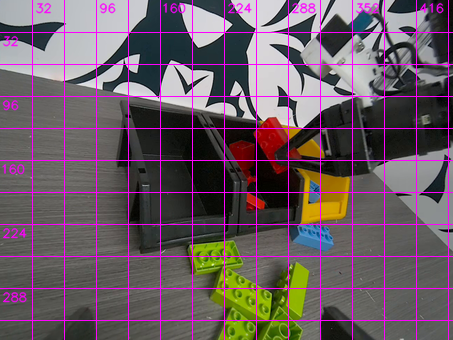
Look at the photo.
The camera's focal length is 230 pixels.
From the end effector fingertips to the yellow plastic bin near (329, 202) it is 15 inches.
